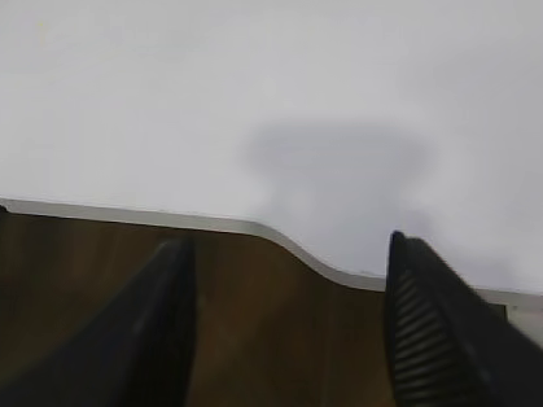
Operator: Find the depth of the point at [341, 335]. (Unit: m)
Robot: 1.227
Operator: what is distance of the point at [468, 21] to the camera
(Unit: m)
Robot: 0.405
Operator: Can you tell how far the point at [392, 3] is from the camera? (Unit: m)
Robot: 0.417
